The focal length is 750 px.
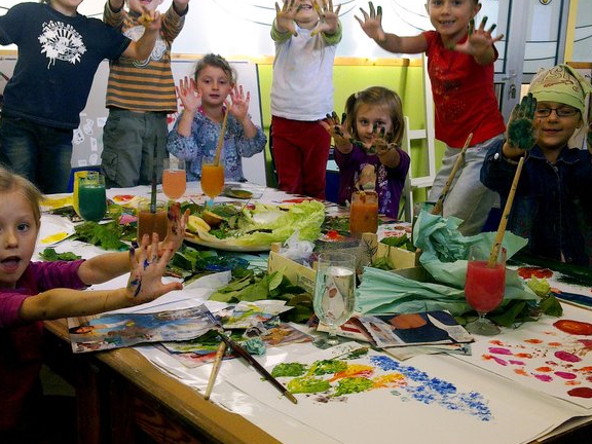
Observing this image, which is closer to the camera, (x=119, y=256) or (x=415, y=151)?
(x=119, y=256)

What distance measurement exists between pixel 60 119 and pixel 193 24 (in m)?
1.37

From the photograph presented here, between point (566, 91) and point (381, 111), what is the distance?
96 centimetres

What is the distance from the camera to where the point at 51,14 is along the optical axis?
3.40 meters

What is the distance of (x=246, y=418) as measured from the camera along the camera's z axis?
1.13m

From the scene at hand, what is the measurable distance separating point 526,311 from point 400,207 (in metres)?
1.78

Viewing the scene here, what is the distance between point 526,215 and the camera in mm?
2309

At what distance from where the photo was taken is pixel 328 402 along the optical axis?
1191mm

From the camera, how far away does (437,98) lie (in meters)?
3.47

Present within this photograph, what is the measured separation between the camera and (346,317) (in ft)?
4.88

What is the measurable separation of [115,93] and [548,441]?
3.17 meters

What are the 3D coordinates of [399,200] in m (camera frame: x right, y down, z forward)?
(0.42, -0.09, 3.05)

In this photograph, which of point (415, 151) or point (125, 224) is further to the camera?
point (415, 151)

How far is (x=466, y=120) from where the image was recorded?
11.0 ft

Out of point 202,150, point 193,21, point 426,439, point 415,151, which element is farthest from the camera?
point 415,151

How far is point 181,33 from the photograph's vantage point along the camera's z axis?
4496 millimetres

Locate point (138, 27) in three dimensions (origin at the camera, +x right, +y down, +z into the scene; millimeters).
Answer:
(-850, -1049, 3992)

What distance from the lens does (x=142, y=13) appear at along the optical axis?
150 inches

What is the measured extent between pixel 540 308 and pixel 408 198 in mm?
3067

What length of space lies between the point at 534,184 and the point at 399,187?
2.58 ft

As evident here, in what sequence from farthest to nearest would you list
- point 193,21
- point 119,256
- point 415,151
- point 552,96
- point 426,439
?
point 415,151 > point 193,21 > point 552,96 > point 119,256 > point 426,439

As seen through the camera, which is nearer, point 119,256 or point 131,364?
point 131,364

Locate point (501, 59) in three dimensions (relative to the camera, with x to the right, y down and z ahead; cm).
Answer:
(172, -136, 625)
